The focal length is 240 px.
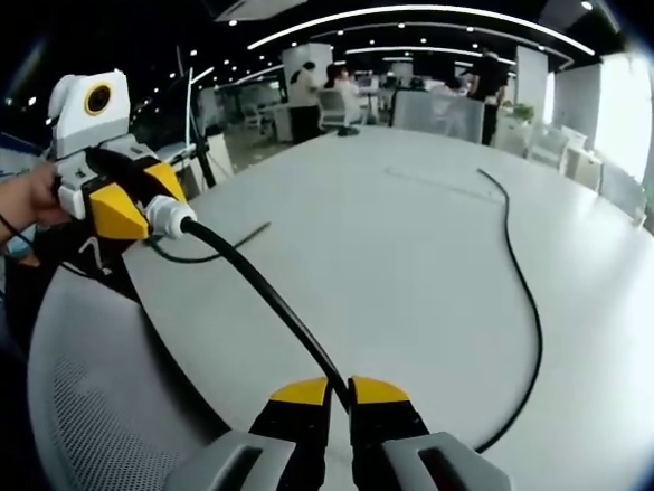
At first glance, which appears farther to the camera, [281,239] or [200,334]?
[281,239]

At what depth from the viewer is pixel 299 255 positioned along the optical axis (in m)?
0.349

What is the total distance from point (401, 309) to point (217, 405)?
228mm

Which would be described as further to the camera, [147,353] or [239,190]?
[239,190]

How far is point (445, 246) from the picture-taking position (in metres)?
0.328

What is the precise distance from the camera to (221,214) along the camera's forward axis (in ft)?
1.635

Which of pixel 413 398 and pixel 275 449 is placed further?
pixel 413 398

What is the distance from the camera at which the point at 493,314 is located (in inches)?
8.74

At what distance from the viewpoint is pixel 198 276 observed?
340 millimetres

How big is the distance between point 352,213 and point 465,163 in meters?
0.472

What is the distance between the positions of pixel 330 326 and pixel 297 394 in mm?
171

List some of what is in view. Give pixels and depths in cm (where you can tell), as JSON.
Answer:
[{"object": "gland", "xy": [169, 214], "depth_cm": 10.0}, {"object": "cable", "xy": [255, 282]}]

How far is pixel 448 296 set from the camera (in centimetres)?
25.5

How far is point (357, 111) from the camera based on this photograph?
2697 millimetres

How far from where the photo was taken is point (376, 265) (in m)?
0.313

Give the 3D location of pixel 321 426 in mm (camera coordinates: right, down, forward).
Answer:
(-2, 57, 59)

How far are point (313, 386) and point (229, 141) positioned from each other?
16.814 ft

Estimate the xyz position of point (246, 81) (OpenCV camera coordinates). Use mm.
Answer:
(-1847, -3821, 4257)
